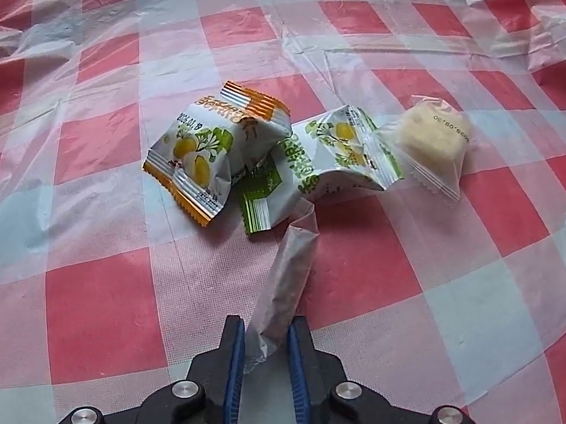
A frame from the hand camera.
Query: Quick question, how long is the orange-trimmed fruit packet located at (215, 150)? In millimetres, please.
Result: 65 mm
Query: What distance separates the orange-trimmed fruit packet located at (215, 150) from the camera? In millimetres, please.
Result: 139 mm
Query: Please tell me the depth of the green-trimmed fruit packet located at (324, 164) as seen from the camera. In millimetres, please.
Result: 139 mm
